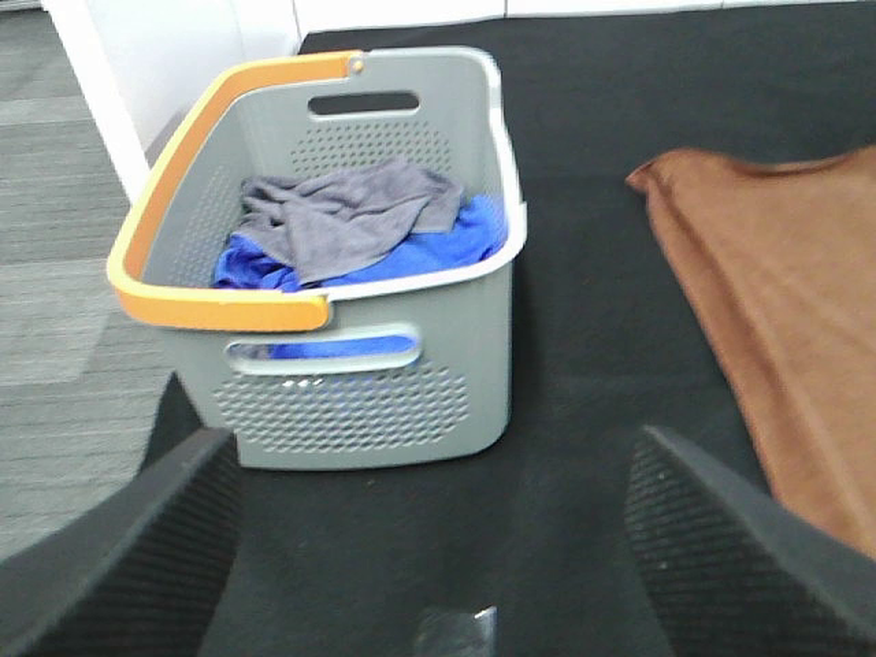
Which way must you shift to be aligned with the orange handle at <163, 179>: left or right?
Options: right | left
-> left
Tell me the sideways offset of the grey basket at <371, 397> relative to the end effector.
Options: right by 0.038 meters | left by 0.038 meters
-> left by 0.038 meters
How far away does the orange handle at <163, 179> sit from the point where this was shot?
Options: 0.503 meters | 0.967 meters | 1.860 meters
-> 0.503 meters
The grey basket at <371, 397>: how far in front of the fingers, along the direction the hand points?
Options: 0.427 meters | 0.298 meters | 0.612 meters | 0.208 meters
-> 0.298 meters
